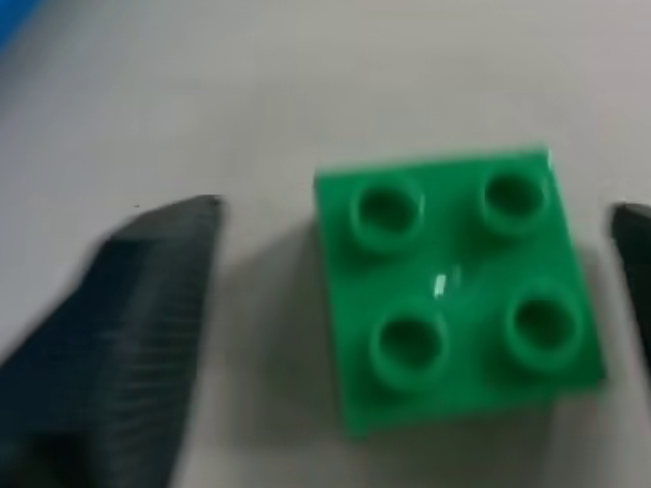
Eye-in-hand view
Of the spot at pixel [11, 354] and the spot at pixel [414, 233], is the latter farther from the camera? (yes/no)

yes

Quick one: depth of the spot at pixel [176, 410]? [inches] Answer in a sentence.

The spot at pixel [176, 410] is at a depth of 3.5 inches.

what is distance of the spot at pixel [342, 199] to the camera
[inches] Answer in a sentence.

Measured from the camera, the spot at pixel [342, 199] is 3.7 inches away.

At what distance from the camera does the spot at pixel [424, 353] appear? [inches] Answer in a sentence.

From where the picture was taken, the spot at pixel [424, 353] is about 3.5 inches away.

